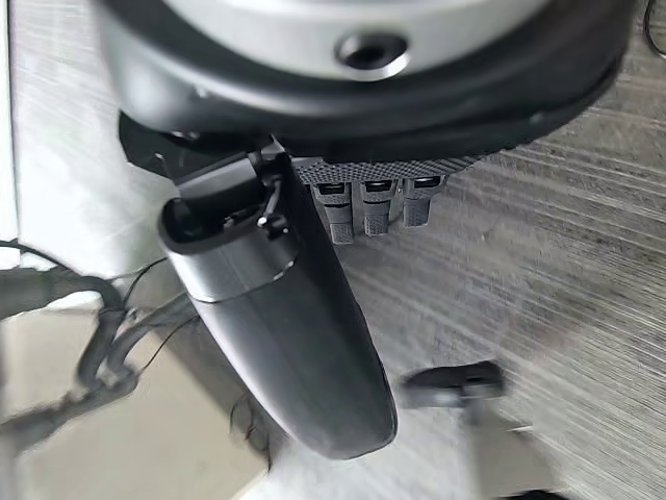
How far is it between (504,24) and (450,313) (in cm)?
61.2

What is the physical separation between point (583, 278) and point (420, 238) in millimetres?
268

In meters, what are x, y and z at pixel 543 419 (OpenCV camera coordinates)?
(0.349, 0.262, 0.521)

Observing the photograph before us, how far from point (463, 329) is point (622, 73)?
1.540ft

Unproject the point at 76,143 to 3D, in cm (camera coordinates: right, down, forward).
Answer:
(-116.6, -53.3, 143.4)

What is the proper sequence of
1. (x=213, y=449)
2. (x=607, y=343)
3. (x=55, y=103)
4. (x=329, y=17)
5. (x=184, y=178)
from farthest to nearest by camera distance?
(x=55, y=103) → (x=213, y=449) → (x=607, y=343) → (x=184, y=178) → (x=329, y=17)

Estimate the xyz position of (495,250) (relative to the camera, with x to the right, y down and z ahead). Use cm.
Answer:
(29.0, -1.7, 56.0)

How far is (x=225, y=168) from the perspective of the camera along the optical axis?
0.212ft

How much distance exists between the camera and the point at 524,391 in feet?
1.756

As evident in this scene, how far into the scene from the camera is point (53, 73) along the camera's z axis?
57.35 inches

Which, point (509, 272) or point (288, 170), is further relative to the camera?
point (509, 272)

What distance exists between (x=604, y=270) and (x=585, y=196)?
11.7 cm

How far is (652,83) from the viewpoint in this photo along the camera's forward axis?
44.6cm

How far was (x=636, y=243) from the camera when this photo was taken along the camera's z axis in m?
0.456

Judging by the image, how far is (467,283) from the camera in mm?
587

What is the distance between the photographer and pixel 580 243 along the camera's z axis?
1.619 feet

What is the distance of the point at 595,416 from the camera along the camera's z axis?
0.484m

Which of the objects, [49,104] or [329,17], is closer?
[329,17]

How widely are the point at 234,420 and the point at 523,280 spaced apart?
0.853 meters

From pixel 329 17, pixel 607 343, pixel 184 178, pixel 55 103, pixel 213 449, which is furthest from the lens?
pixel 55 103

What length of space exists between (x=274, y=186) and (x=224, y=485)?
42.42 inches

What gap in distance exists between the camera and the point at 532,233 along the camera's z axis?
53.0 centimetres

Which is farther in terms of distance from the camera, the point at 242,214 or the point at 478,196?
the point at 478,196
